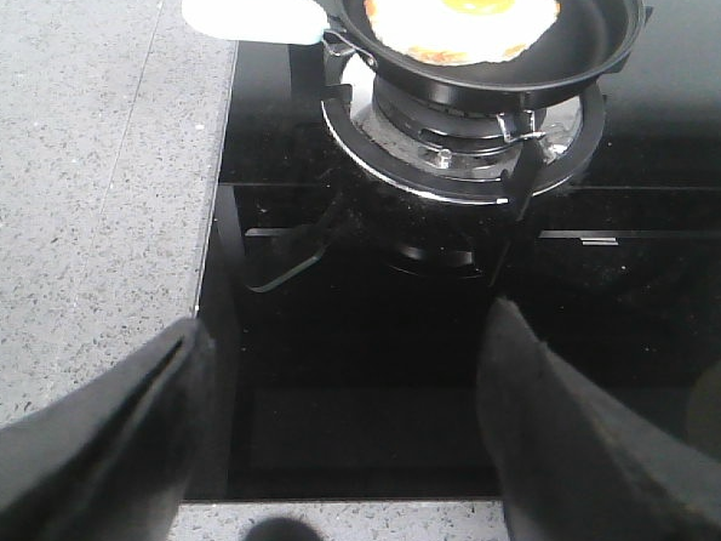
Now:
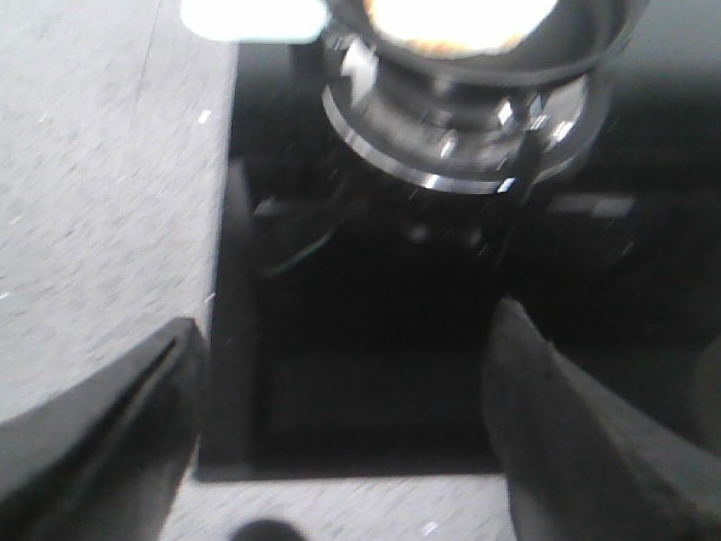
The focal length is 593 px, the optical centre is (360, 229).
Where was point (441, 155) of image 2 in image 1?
[440, 165]
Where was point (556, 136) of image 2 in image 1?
[554, 151]
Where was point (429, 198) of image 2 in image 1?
[426, 209]
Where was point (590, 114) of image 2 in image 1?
[586, 134]
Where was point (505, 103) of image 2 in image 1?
[503, 116]
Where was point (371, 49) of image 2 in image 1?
[369, 63]
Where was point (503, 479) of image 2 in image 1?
[497, 504]
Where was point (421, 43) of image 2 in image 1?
[422, 50]
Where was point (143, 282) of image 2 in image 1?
[128, 290]
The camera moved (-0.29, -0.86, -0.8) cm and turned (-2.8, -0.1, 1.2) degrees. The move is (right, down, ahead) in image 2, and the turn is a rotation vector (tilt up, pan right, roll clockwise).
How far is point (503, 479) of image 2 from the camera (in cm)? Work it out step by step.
In image 1: (497, 504)
Lens distortion: small
Without the rotation = (497, 504) rotated by (2.8, 0.1, -1.2) degrees = (501, 467)
Disparity in y = 467 - 479 = -12 px
Pixels from centre = 467 - 229 = 238 px
Depth = (focal length · move down - pixels from centre · move ahead) / disparity = (593 · (-0.86) - 238 · (-0.8)) / (-12) = (-509.98 - (-190.4)) / (-12) = -319.58 / (-12) = 26.6 cm
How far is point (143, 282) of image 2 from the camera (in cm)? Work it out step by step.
In image 1: (128, 290)
Lens distortion: small
Without the rotation = (128, 290) rotated by (2.8, 0.1, -1.2) degrees = (131, 266)
Disparity in y = 266 - 282 = -16 px
Pixels from centre = 266 - 229 = 37 px
Depth = (focal length · move down - pixels from centre · move ahead) / disparity = (593 · (-0.86) - 37 · (-0.8)) / (-16) = (-509.98 - (-29.6)) / (-16) = -480.38 / (-16) = 30.0 cm
